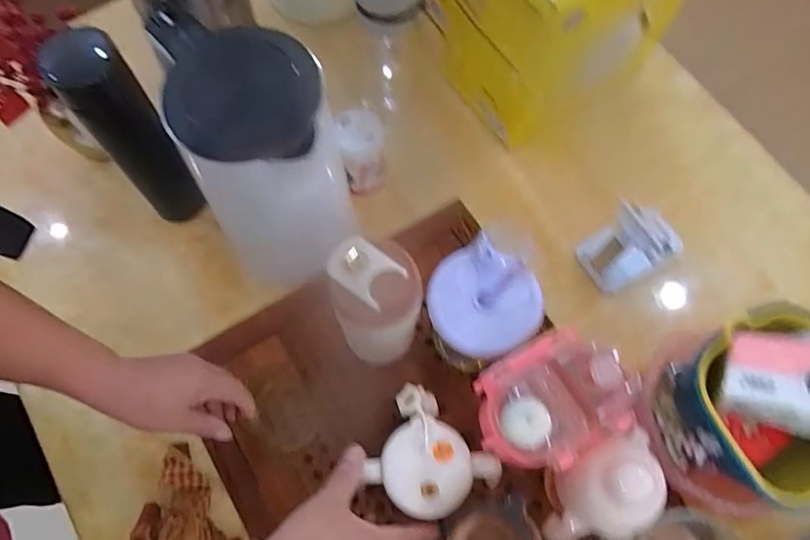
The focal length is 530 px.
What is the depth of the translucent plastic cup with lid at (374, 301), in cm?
50.6
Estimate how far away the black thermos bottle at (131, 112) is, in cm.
51.8
